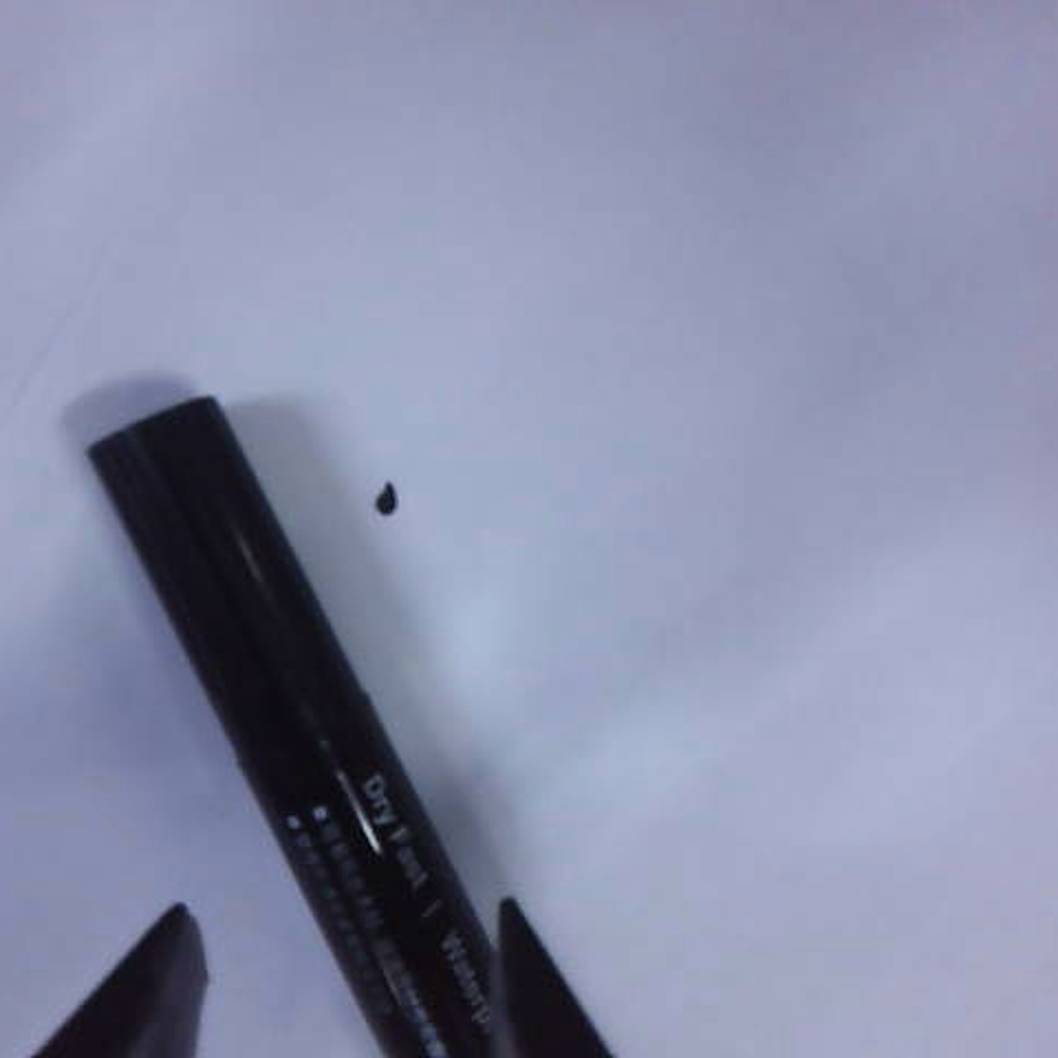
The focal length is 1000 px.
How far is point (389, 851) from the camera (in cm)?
11.0
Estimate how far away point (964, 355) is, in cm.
12.5
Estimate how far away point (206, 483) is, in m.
0.108
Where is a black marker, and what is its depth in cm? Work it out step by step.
Location: (316, 759)
Edges: (246, 770), (372, 707)
Apparent size = √((372 - 246)² + (770 - 707)²) = 141 px
Real size ≈ 1.5 cm
Distance = focal length × real size / apparent size = 1000 × 1.5 / 141 = 10.6 cm
